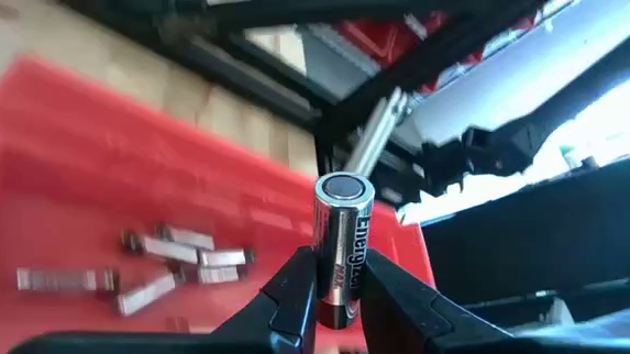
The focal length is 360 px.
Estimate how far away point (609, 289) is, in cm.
153.1
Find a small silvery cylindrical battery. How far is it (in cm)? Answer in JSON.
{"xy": [344, 190], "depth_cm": 8.6}
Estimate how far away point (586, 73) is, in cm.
47.0
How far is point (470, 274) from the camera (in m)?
1.896
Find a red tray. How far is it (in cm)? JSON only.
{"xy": [77, 166], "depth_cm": 18.5}
